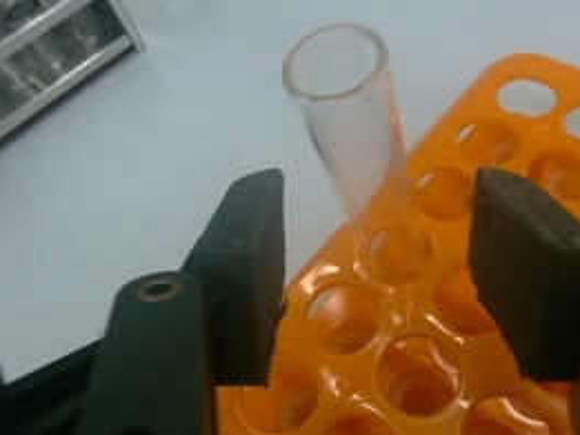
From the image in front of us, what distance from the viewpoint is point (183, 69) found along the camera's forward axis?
0.856ft

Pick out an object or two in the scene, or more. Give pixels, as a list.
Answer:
- clear glass test tube [345,136]

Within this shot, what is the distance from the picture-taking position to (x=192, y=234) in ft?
0.666

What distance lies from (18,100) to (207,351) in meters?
0.232

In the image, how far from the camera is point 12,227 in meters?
0.226

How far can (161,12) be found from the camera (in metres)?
0.295

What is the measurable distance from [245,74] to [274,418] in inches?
7.21

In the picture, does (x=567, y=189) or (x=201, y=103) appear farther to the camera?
(x=201, y=103)

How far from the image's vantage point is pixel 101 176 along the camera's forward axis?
231mm

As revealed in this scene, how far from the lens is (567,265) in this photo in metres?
0.067

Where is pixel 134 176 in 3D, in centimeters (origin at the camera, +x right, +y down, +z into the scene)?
(-6.9, -1.9, 22.7)

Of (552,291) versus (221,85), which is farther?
(221,85)

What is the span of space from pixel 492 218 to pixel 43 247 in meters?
0.192

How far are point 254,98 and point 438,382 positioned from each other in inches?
6.73

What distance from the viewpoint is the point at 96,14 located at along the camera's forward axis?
0.845ft

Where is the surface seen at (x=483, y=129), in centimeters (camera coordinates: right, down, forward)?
(5.9, -2.7, 14.1)

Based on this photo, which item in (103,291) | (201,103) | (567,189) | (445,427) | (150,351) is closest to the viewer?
(150,351)

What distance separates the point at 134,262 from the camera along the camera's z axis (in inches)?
7.94
